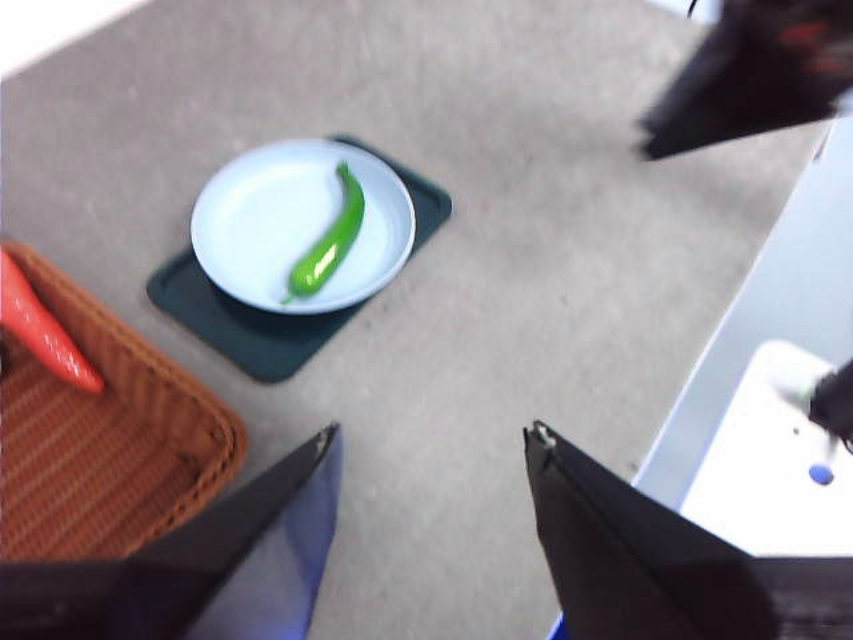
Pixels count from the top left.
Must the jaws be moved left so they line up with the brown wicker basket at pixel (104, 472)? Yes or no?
yes

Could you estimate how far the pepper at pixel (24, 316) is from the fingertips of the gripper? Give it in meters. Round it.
0.44 m

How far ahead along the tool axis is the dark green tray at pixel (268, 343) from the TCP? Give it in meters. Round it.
0.36 m

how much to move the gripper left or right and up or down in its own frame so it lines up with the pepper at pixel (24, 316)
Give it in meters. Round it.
0.31 m left, then 0.08 m down

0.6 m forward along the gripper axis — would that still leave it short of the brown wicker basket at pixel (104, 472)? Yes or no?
no

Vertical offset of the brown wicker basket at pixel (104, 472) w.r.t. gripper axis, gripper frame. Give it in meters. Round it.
0.19 m down

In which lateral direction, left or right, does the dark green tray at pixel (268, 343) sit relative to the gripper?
left

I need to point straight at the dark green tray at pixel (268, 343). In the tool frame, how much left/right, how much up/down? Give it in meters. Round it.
0.14 m left, then 0.13 m down

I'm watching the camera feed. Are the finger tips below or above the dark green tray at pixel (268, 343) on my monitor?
below

